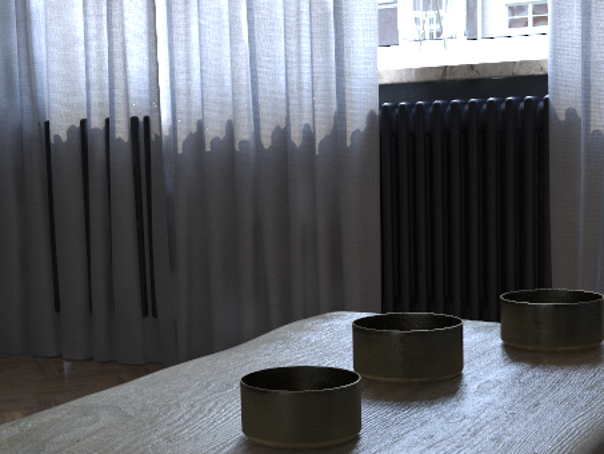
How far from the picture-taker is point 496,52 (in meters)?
3.33

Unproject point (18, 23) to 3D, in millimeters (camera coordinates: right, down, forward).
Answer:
(-867, -623, 3578)

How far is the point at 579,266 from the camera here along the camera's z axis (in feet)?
9.42

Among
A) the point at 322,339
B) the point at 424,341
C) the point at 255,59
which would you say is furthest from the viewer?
the point at 255,59

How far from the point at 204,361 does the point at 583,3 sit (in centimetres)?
219

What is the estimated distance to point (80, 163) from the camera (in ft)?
11.7

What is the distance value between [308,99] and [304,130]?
81 mm

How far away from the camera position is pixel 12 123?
12.0ft

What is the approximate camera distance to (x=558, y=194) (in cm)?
292

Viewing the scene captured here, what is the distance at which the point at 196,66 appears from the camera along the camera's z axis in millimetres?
3332

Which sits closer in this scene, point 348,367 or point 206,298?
point 348,367

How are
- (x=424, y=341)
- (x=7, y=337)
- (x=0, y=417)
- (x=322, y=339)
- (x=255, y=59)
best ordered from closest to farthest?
(x=424, y=341)
(x=322, y=339)
(x=0, y=417)
(x=255, y=59)
(x=7, y=337)

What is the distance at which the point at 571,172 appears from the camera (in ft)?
9.52

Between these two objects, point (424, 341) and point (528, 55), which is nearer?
point (424, 341)

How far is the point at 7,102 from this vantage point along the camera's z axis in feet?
11.9

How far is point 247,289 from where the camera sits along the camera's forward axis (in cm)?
327

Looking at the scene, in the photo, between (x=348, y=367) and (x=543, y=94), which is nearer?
(x=348, y=367)

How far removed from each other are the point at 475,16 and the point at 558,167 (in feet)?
2.12

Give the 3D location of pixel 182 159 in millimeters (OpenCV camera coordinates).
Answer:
(-338, -190, 3325)

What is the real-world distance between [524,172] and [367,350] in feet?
7.49

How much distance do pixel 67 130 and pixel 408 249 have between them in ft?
3.70

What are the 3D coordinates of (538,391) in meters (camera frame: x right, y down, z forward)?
(0.14, 0.10, 0.71)

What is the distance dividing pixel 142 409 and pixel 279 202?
2.56 metres
